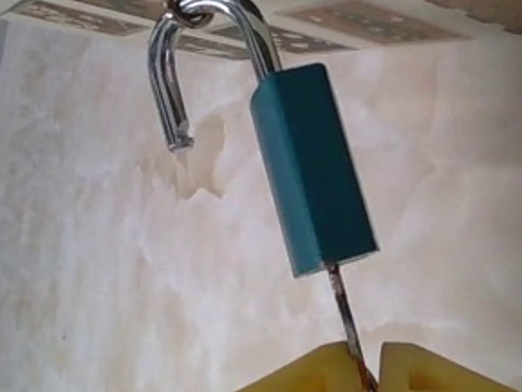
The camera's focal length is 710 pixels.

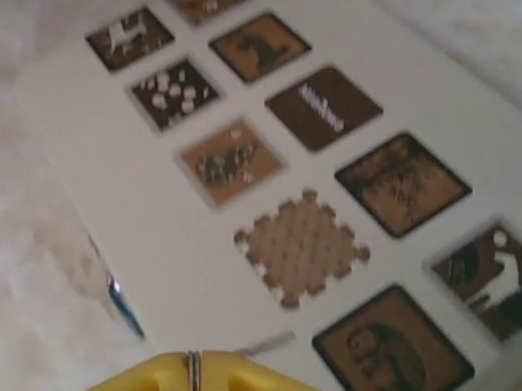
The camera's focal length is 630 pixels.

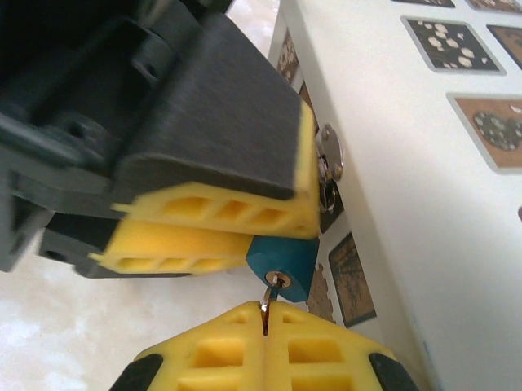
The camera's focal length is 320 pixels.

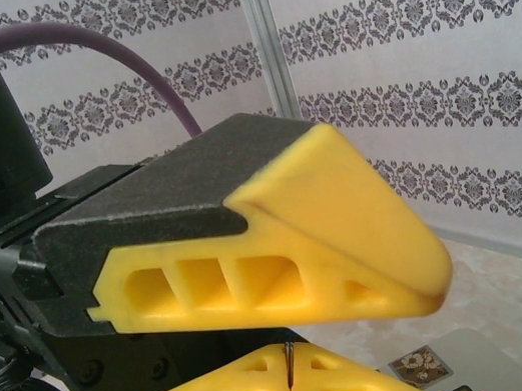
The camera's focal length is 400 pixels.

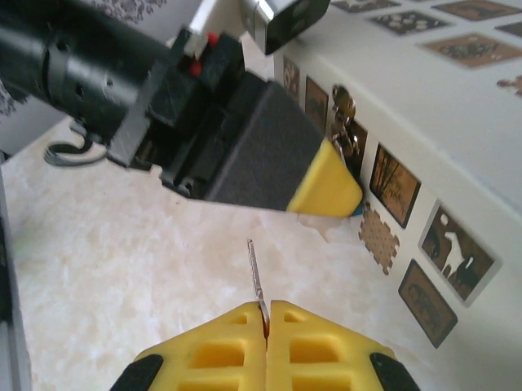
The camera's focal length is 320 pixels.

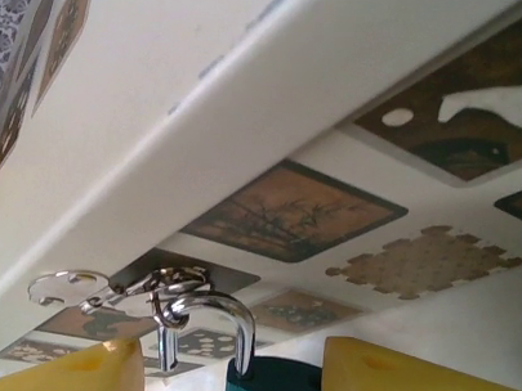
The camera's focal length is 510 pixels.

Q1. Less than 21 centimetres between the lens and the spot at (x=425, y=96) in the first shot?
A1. Yes.

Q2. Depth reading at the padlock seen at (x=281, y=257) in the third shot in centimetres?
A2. 10.0

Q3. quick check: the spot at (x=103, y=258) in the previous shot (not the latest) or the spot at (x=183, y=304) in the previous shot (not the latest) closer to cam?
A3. spot at (x=183, y=304) in the previous shot (not the latest)

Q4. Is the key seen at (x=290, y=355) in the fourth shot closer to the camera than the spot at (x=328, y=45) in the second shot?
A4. Yes.

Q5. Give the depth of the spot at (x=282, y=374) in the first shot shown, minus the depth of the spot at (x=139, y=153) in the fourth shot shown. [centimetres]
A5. -64.7

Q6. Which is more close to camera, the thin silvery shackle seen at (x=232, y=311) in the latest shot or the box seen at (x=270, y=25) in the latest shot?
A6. box

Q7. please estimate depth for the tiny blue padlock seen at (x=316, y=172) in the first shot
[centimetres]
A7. 8.7

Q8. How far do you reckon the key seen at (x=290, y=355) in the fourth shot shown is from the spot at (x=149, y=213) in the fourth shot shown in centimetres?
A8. 4.3

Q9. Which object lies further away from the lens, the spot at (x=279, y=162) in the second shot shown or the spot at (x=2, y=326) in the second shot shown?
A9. spot at (x=2, y=326) in the second shot shown

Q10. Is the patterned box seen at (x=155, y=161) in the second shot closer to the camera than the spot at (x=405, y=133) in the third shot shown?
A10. No.

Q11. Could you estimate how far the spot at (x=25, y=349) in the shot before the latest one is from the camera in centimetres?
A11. 29.7

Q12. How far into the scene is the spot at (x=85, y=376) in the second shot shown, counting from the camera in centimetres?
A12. 31.0

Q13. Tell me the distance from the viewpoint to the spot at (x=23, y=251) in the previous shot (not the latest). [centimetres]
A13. 38.7

